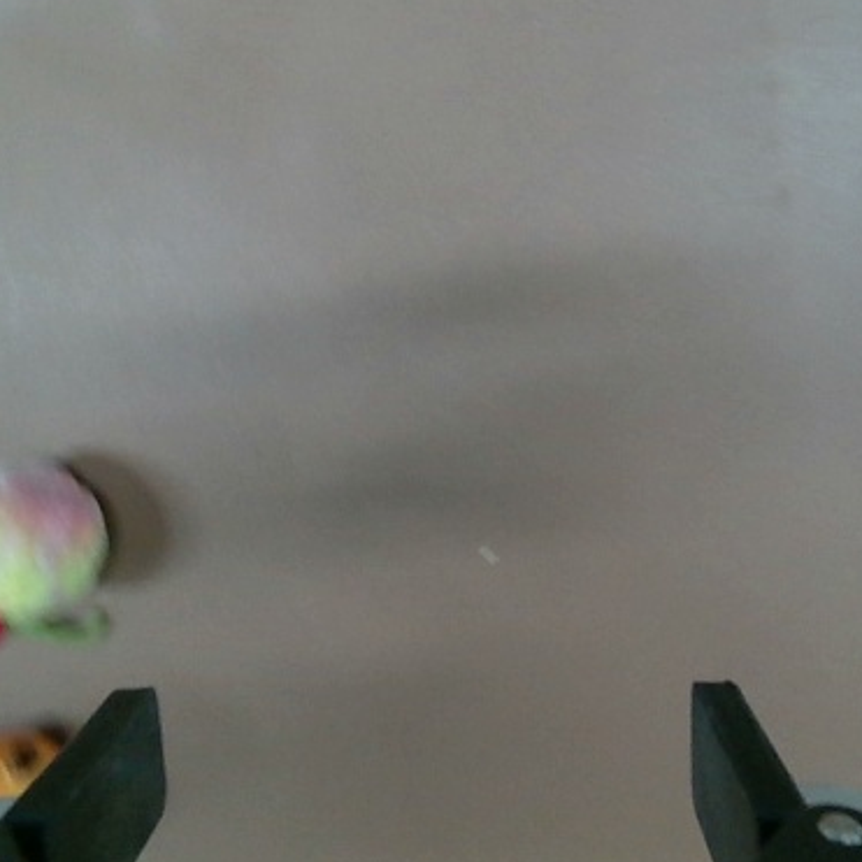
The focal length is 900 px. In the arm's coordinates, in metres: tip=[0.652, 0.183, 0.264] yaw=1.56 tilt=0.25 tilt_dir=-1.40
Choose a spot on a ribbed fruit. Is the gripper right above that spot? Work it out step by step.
Ribbed fruit: at (17, 540)
Spot straight below the gripper: (594, 417)
Offset right in the picture ≈ -0.273 m
Offset up in the picture ≈ -0.061 m
Picture right, in the arm's axes = (cos(yaw), sin(yaw)) = (cos(1.56), sin(1.56)) = (0.011, 1.000)
Picture up, in the arm's axes = (-sin(yaw), cos(yaw)) = (-1.000, 0.011)
Move = offset right × picture right + offset up × picture up = -0.273 × (0.011, 1.000) + (-0.061) × (-1.000, 0.011) = (0.058, -0.274) m
Goal = tip + move = (0.652, 0.183) + (0.058, -0.274) = (0.710, -0.091) m
Length of the move = √(0.058² + (-0.274)²) = 0.280 m
Lined up (within 0.02 m)? 0.280 ≥ 0.02, so no
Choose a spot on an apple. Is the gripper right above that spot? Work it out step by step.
Apple: at (1, 767)
Spot straight below the gripper: (594, 417)
Offset right in the picture ≈ -0.299 m
Offset up in the picture ≈ -0.187 m
Picture right, in the arm's axes = (cos(yaw), sin(yaw)) = (cos(1.56), sin(1.56)) = (0.011, 1.000)
Picture up, in the arm's axes = (-sin(yaw), cos(yaw)) = (-1.000, 0.011)
Move = offset right × picture right + offset up × picture up = -0.299 × (0.011, 1.000) + (-0.187) × (-1.000, 0.011) = (0.184, -0.301) m
Goal = tip + move = (0.652, 0.183) + (0.184, -0.301) = (0.836, -0.118) m
Length of the move = √(0.184² + (-0.301)²) = 0.353 m
Lined up (within 0.02 m)? 0.353 ≥ 0.02, so no
